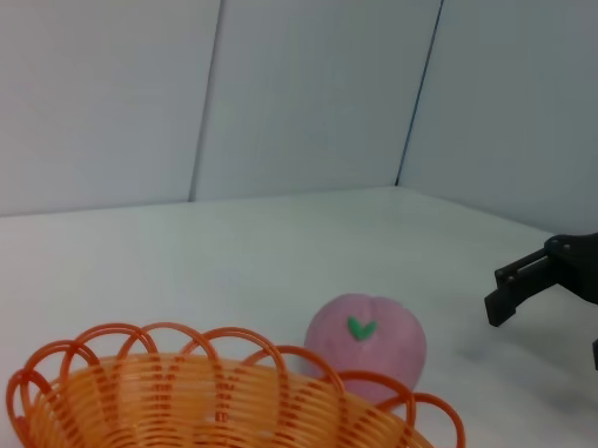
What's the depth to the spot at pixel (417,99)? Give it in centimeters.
~96.3 centimeters
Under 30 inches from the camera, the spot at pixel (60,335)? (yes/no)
yes
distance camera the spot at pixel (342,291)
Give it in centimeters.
~53.8 centimeters
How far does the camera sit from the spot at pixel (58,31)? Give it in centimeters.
~53.2 centimeters
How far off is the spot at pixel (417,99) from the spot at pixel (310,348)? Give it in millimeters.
~652 millimeters
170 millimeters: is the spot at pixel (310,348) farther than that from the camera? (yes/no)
yes
